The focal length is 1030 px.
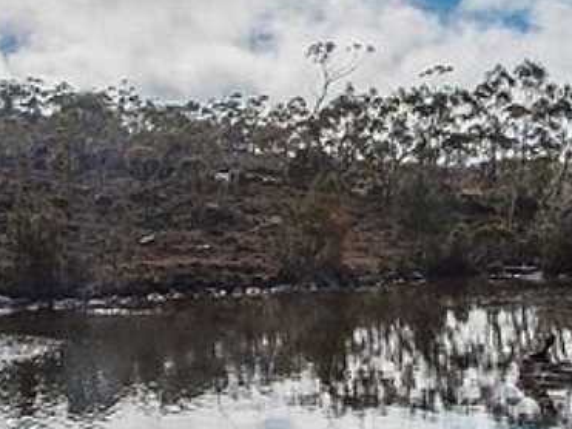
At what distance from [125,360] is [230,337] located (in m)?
7.41

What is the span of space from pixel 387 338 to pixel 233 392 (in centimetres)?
1353

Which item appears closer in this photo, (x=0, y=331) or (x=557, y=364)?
(x=557, y=364)

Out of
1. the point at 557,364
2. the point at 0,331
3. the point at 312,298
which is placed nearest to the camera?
the point at 557,364

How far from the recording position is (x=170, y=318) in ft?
190

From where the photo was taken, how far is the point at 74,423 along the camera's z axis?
96.5ft

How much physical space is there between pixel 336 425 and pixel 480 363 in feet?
35.9

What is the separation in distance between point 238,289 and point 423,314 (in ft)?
73.6

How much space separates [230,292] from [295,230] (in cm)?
828

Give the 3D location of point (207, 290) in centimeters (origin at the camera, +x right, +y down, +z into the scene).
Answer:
(-560, 555, 7460)

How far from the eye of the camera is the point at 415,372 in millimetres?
35914

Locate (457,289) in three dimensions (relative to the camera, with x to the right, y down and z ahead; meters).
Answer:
(11.63, 5.08, 68.81)

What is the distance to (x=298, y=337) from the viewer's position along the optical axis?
156 ft

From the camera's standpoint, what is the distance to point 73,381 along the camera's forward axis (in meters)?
36.9

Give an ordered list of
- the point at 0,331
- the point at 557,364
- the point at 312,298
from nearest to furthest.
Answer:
1. the point at 557,364
2. the point at 0,331
3. the point at 312,298

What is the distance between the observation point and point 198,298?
70464 mm

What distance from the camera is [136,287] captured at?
239 feet

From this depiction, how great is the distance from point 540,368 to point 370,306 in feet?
89.7

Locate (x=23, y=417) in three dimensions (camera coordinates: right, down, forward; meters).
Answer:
(-7.63, 5.96, 30.59)

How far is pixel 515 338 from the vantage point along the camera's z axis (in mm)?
42875

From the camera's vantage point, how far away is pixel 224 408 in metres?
31.0

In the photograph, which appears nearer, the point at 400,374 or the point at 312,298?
the point at 400,374

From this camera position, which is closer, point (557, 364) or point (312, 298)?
point (557, 364)
